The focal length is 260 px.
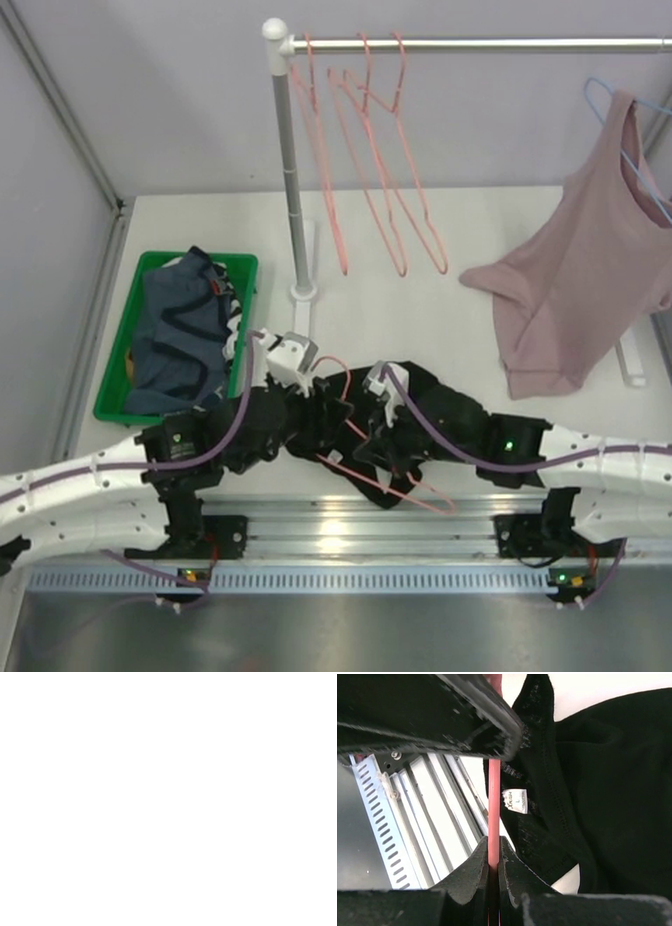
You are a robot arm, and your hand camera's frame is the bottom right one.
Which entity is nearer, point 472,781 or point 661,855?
point 661,855

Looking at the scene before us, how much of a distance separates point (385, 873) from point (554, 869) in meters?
0.215

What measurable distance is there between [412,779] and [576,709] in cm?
21.9

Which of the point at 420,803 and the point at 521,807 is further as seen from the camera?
the point at 420,803

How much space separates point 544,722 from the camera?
184 mm

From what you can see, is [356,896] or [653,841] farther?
[653,841]

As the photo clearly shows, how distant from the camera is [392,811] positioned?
0.336 meters

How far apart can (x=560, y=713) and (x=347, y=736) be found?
0.829ft

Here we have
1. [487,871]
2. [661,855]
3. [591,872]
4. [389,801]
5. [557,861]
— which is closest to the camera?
[487,871]

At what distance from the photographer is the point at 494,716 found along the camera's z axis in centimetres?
6.1

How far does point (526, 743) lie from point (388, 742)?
0.461 feet

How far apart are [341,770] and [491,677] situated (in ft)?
1.239

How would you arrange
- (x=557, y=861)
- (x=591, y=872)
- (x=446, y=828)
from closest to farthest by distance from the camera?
1. (x=591, y=872)
2. (x=557, y=861)
3. (x=446, y=828)

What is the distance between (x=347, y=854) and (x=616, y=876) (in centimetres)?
34.1

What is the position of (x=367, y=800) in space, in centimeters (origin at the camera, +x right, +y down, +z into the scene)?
(-19.2, 0.0, 35.5)

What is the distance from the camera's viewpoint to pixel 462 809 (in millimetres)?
304

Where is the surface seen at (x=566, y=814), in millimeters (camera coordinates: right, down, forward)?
(48, 11, 200)

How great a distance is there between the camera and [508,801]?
0.216 meters

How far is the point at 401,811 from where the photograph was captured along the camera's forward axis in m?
0.332

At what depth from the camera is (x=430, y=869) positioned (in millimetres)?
300

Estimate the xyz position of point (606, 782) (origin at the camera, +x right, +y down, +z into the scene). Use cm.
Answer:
(7.5, -1.2, 18.9)

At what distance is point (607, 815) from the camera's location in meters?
0.188

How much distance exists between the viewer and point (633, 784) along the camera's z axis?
19.2 cm
